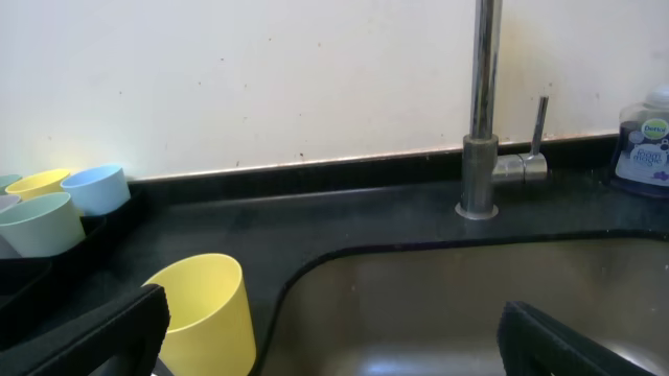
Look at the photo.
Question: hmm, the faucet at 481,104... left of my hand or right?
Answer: Right

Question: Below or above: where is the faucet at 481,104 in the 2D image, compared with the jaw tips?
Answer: Above

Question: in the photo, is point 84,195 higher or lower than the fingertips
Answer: Higher

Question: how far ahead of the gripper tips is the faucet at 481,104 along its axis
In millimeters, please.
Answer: 295 millimeters

